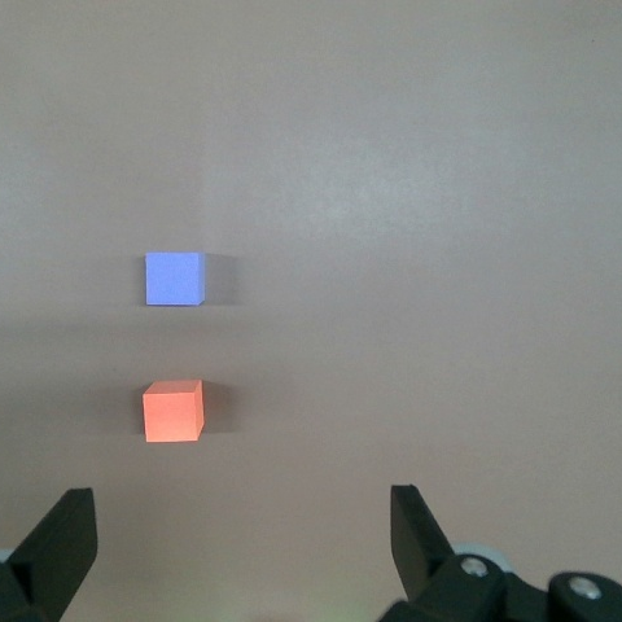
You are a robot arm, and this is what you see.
> The blue block - right of the hand or not? (Y/N)
N
> up/down in my cam frame to face the blue block
up
> Give the along-axis distance from the fingertip plane to the blue block.
about 0.421 m
